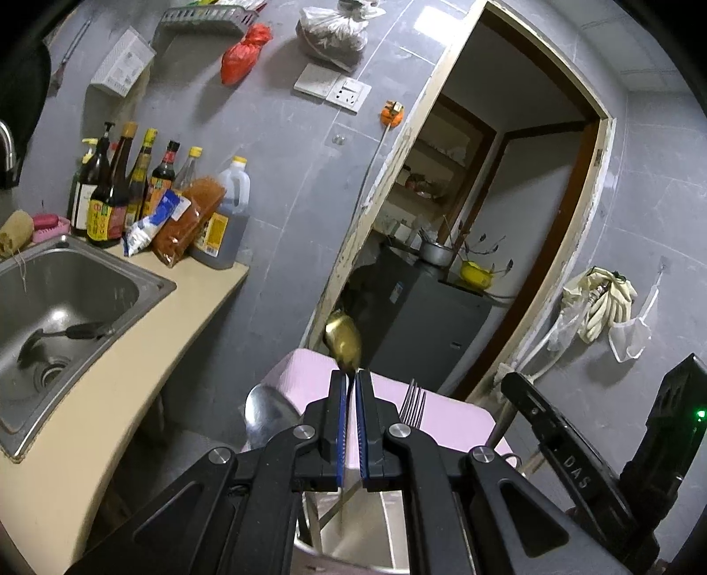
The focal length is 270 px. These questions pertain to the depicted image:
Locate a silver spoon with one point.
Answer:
(269, 412)

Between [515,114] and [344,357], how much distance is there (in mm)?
2166

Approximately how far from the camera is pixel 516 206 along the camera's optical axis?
1280 millimetres

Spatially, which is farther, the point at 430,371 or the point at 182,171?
the point at 430,371

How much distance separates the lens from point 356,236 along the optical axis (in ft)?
2.18

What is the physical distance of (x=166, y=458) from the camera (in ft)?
2.30

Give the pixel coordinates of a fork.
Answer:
[413, 402]

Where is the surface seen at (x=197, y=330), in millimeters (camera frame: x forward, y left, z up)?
(358, 225, -33)

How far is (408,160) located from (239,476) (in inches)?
82.58

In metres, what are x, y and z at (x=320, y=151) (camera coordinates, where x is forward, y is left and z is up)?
(0.559, 0.066, 0.366)

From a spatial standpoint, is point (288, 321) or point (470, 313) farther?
point (470, 313)

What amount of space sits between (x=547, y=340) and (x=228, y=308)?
97.2 centimetres

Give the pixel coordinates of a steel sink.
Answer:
(66, 301)

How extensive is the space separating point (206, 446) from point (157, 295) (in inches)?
30.43

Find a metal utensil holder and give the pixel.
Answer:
[309,548]

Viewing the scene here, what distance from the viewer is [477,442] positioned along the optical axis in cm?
41.5

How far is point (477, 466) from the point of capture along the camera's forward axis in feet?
0.20

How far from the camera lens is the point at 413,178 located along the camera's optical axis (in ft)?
5.91

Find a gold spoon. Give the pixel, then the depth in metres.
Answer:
[342, 340], 0.134 metres

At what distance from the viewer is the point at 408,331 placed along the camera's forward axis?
47.14 inches

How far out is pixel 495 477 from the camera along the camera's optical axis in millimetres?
55

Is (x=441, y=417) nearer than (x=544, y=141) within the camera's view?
Yes
